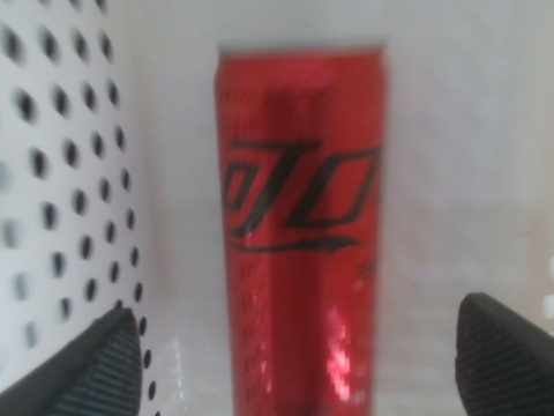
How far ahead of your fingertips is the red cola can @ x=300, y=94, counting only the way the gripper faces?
2.9 inches

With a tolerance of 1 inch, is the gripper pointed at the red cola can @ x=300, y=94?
no

